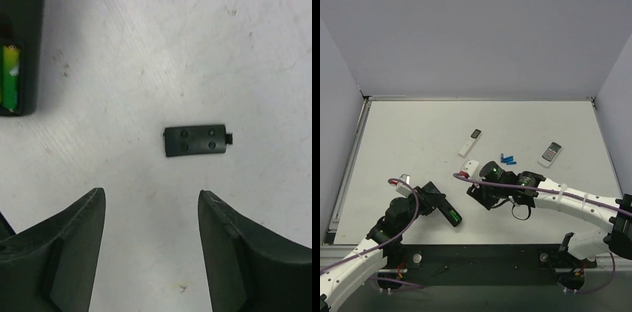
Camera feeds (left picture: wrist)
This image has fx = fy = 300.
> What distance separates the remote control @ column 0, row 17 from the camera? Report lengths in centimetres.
17.9 cm
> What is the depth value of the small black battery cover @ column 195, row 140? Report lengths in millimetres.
266 mm
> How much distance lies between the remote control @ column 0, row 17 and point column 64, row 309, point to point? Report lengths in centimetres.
17.4 cm
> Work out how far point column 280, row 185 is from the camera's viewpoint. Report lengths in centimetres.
28.4 cm
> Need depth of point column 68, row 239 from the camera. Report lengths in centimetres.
8.6 cm
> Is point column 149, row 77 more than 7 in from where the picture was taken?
yep
